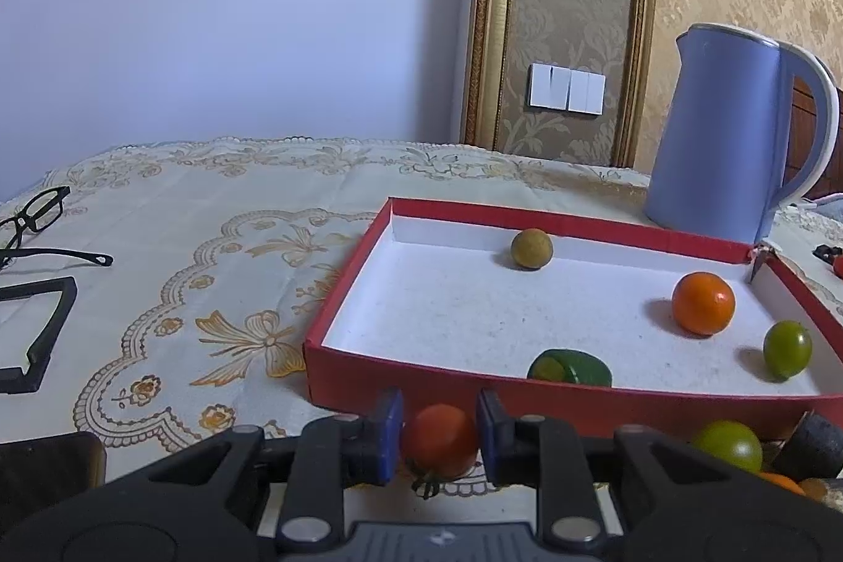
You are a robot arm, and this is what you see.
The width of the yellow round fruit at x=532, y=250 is 0.03m.
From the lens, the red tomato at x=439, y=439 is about 0.12m away.
